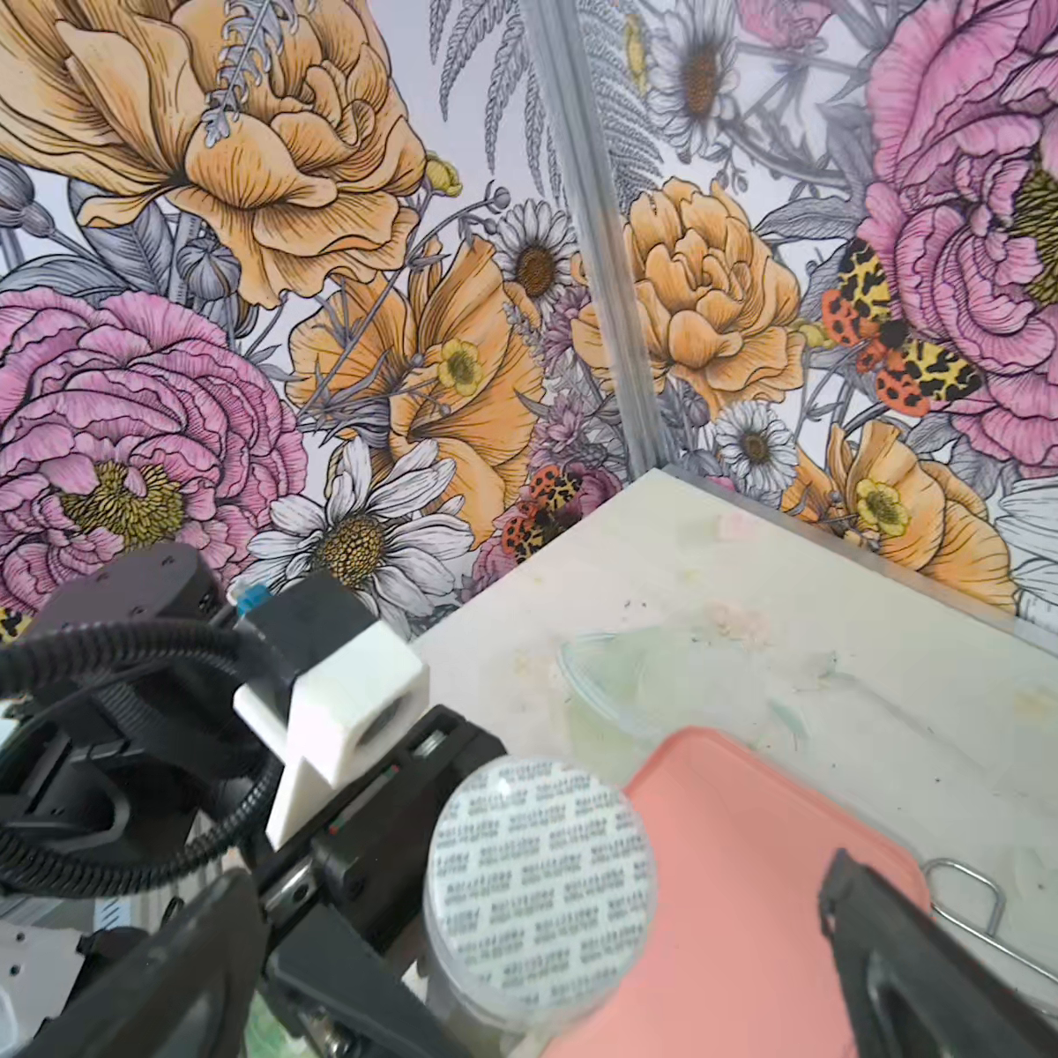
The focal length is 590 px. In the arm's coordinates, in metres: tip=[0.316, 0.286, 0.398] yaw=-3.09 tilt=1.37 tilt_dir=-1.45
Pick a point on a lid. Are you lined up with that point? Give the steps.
Lid: at (539, 880)
Going straight down, the gripper lands at: (613, 987)
Error right in the image ~ -0.013 m
Error up in the image ~ 0.018 m
Image right, in the arm's axes = (cos(yaw), sin(yaw)) = (cos(-3.09), sin(-3.09)) = (-0.999, -0.052)
Image up, in the arm's axes = (-sin(yaw), cos(yaw)) = (0.052, -0.999)
Move = error right * image right + error up * image up = -0.013 * (-0.999, -0.052) + 0.018 * (0.052, -0.999) = (0.014, -0.017) m
New position = tip + move = (0.316, 0.286) + (0.014, -0.017) = (0.330, 0.269) m
Distance to move = sqrt(0.014**2 + (-0.017)**2) = 0.022 m
Lined up (within 0.02 m)? 0.022 >= 0.02, so no
